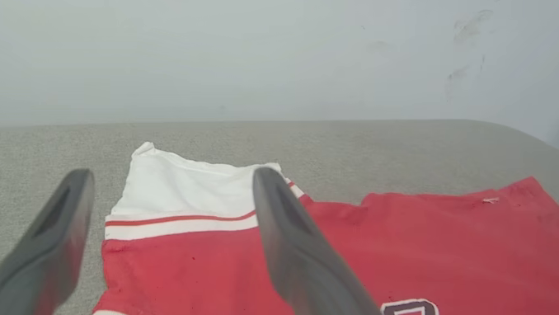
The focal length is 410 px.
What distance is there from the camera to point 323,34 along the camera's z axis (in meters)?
0.689

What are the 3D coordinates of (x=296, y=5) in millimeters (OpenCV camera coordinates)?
(25, -236, 639)

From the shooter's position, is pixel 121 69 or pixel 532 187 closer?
pixel 532 187

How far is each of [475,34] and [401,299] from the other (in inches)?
27.19

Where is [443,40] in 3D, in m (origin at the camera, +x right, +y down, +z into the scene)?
(0.293, -0.215, 0.811)

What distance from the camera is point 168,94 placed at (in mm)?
617

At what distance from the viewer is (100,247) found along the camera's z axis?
0.870ft

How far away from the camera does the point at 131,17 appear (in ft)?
1.746

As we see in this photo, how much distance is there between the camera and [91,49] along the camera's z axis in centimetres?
52.8

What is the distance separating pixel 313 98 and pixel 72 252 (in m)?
0.693

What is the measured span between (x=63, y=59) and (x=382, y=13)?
51.9 centimetres

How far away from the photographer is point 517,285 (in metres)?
0.342

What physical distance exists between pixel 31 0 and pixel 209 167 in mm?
339

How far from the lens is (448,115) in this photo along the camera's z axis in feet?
3.054

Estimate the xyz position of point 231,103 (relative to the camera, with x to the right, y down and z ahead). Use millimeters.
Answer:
(-80, -92, 680)

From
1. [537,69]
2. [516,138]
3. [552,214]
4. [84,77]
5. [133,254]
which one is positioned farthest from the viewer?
[537,69]

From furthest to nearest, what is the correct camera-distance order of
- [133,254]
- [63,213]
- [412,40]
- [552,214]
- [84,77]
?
1. [412,40]
2. [84,77]
3. [552,214]
4. [133,254]
5. [63,213]

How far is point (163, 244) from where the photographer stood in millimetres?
273

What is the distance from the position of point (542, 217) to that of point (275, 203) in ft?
1.426

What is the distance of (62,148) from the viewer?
14.33 inches

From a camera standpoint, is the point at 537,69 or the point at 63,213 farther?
the point at 537,69

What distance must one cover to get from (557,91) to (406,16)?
1.727 feet

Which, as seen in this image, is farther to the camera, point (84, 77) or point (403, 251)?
point (84, 77)
